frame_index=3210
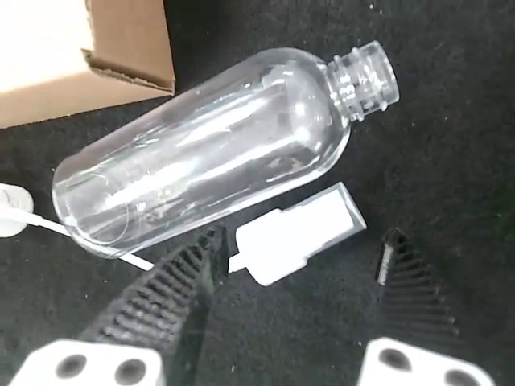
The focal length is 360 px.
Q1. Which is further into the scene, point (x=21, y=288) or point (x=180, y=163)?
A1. Point (x=21, y=288).

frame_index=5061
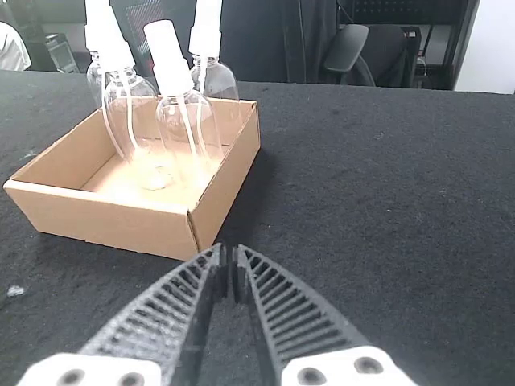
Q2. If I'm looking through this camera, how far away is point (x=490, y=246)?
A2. 238 mm.

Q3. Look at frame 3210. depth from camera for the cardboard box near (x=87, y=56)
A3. 100 mm.

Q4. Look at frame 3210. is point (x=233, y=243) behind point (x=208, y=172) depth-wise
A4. Yes.

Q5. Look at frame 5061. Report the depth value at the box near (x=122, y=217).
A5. 250 mm.

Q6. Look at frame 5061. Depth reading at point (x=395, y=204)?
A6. 273 mm.

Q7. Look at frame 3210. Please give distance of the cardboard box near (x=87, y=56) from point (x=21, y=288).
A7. 140 mm.

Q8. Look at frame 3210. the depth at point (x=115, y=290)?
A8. 170 mm.

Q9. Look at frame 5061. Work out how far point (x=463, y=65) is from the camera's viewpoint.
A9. 1536 mm.

